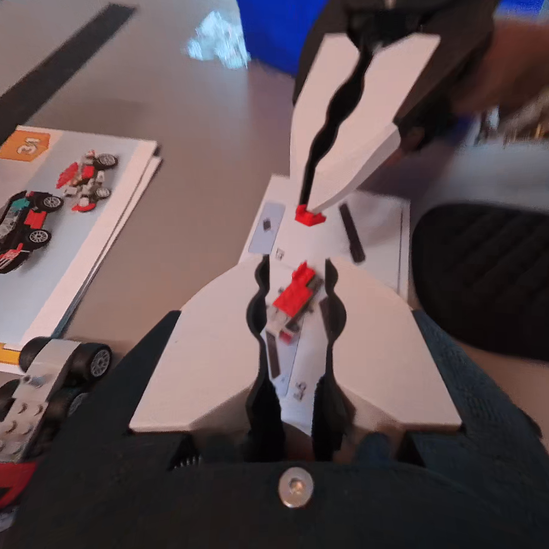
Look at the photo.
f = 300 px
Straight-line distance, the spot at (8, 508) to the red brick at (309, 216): 18.1 cm.
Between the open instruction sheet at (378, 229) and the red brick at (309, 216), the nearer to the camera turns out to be the red brick.
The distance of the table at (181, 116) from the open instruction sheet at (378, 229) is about 23.5 cm.
